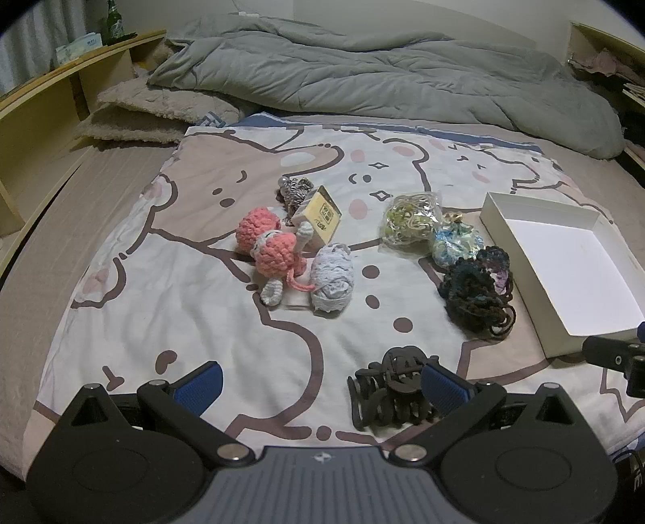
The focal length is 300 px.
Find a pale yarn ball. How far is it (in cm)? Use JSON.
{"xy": [331, 281], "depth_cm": 30.8}
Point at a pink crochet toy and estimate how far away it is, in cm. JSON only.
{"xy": [272, 246], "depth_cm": 31.0}
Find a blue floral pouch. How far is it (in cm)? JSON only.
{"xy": [457, 244], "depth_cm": 35.1}
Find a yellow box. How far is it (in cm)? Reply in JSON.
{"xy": [318, 215], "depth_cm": 36.9}
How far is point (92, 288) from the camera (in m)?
0.31
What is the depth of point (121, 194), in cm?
49.3
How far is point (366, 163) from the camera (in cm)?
51.9
